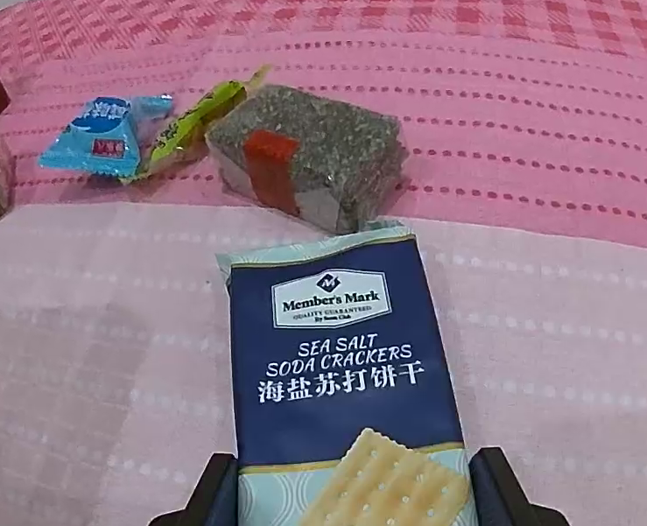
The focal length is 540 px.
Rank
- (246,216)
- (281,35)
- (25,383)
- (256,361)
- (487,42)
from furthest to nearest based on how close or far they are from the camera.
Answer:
(281,35)
(487,42)
(246,216)
(25,383)
(256,361)

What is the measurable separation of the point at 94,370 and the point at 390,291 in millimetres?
93

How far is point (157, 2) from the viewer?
13.65 inches

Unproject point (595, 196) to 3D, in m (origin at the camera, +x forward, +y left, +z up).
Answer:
(0.171, -0.094, 0.025)

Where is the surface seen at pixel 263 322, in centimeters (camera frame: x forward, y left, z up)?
(13.2, 1.5, -1.4)

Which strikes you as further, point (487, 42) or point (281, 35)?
point (281, 35)

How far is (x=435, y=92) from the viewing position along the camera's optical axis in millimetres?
220

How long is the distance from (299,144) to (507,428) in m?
0.103

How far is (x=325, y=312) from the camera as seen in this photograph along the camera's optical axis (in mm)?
132

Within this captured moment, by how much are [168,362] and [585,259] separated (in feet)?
0.430

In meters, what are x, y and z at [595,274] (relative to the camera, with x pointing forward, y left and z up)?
(0.152, -0.083, -0.002)

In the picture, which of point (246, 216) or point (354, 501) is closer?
point (354, 501)

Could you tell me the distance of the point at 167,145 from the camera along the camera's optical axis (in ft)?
0.656

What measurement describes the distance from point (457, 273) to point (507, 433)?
52 mm

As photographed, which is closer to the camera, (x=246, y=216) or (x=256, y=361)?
(x=256, y=361)

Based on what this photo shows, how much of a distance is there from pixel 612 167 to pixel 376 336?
0.122m

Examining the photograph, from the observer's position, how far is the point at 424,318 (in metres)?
0.128

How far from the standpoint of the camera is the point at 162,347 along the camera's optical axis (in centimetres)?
15.7

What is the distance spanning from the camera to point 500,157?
0.189m

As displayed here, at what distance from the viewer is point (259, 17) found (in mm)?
292

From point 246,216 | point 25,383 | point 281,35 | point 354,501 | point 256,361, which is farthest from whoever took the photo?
point 281,35

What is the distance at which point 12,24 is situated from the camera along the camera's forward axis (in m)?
0.406

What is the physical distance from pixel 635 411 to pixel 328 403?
8.2 cm
